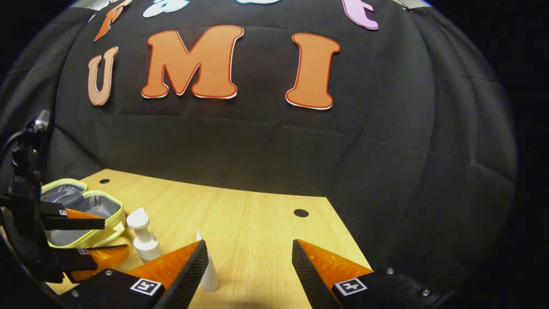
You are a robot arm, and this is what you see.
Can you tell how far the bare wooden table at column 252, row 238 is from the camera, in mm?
Its depth is about 395 mm.
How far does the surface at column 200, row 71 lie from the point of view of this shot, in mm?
About 473 mm.
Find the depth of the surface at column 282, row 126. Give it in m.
0.558 m or so.
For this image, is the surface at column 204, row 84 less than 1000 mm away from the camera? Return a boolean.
True
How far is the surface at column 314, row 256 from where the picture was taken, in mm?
110 mm or so.
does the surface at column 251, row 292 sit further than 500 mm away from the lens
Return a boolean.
False
